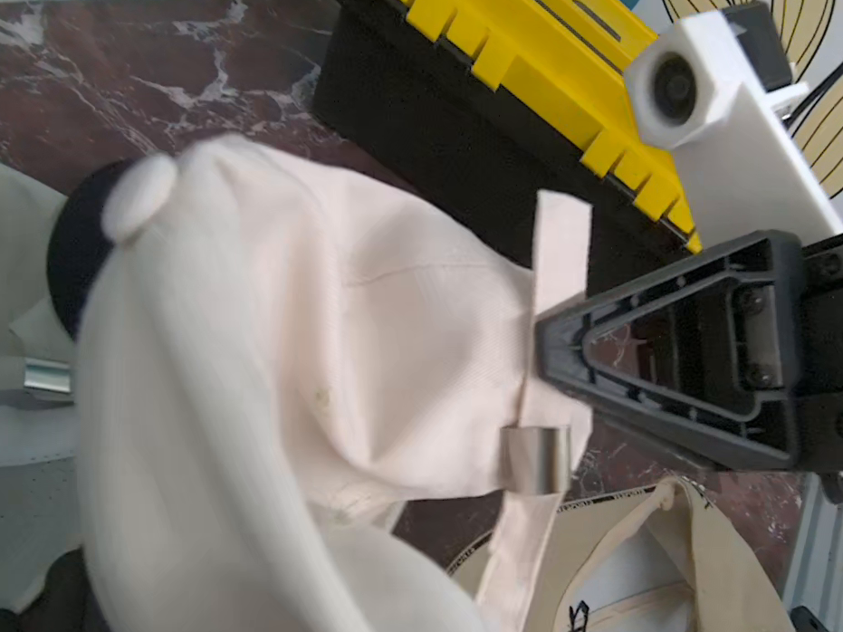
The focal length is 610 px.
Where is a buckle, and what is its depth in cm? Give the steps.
Pixel: (539, 471)
Edge pixels: (502, 460), (569, 460)
Size in pixels = 569 − 502 = 67 px
Real size ≈ 1.7 cm
Distance from the camera = focal length × real size / size in pixels = 610 × 1.7 / 67 = 15.5 cm
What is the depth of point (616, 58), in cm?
48.4
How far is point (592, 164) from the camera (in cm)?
46.5
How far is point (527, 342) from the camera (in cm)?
16.1
